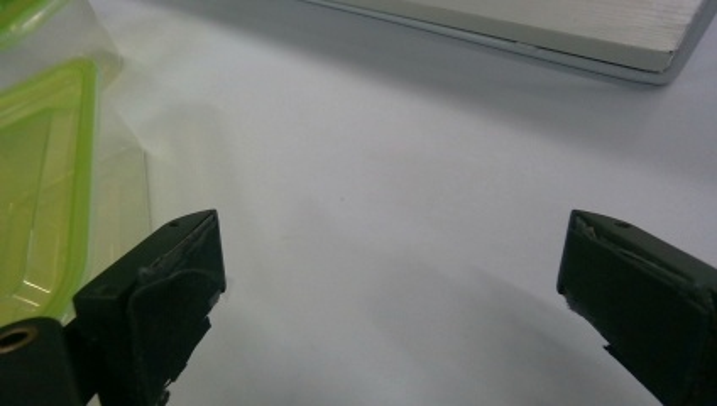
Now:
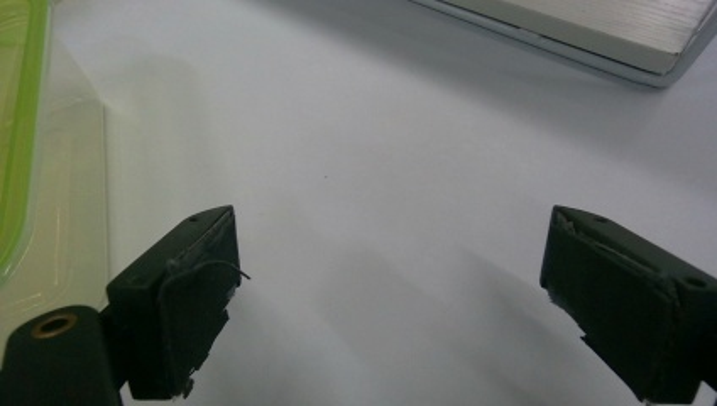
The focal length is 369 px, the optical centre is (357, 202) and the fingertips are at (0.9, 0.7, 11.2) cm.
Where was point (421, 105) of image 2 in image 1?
[426, 123]
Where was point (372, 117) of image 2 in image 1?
[382, 138]
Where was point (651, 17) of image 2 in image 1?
[643, 19]
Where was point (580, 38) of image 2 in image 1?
[576, 45]
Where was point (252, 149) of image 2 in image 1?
[274, 174]
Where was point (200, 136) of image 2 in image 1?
[227, 167]
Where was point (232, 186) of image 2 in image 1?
[257, 209]
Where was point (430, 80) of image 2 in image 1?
[433, 99]
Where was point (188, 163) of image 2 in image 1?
[218, 192]
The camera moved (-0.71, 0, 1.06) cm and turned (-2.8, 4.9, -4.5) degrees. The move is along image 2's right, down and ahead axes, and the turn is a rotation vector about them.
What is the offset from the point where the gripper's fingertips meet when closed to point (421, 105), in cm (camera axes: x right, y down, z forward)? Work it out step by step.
In image 1: (426, 123)
Lens distortion: small
Corrected for the turn = (426, 123) rotated by (2.8, -4.9, 4.5) degrees = (401, 110)
Disparity in x = 401 - 421 = -20 px
Pixels from centre = 401 - 357 = 44 px
Depth = (focal length · move right - pixels from centre · move ahead) / disparity = (369 · (-0.71) - 44 · 1.06) / (-20) = (-261.99 - 46.64) / (-20) = -308.63 / (-20) = 15.4 cm
Right of the camera = (x - centre x) · depth / focal length = (421 - 357) · 15.4 / 369 = 2.7 cm
Down from the camera = (y - centre y) · depth / focal length = (105 - 202) · 15.4 / 369 = -4.0 cm
From the fingertips = (right, down, depth) - fingertips = (2.7, -4.0, 15.4) - (0.9, 0.7, 11.2) = (1.8, -4.7, 4.2) cm
Between the fingers? no
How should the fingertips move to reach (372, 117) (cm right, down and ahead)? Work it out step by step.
In image 1: (382, 138)
Lens distortion: small
Corrected for the turn = (382, 138) rotated by (2.8, -4.9, 4.5) degrees = (356, 120)
Disparity in x = 356 - 372 = -16 px
Pixels from centre = 356 - 357 = -1 px
Depth = (focal length · move right - pixels from centre · move ahead) / disparity = (369 · (-0.71) - (-1) · 1.06) / (-16) = (-261.99 - (-1.06)) / (-16) = -260.93 / (-16) = 16.3 cm
Right of the camera = (x - centre x) · depth / focal length = (372 - 357) · 16.3 / 369 = 0.7 cm
Down from the camera = (y - centre y) · depth / focal length = (117 - 202) · 16.3 / 369 = -3.8 cm
From the fingertips = (right, down, depth) - fingertips = (0.7, -3.8, 16.3) - (0.9, 0.7, 11.2) = (-0.2, -4.5, 5.1) cm
Between the fingers? no
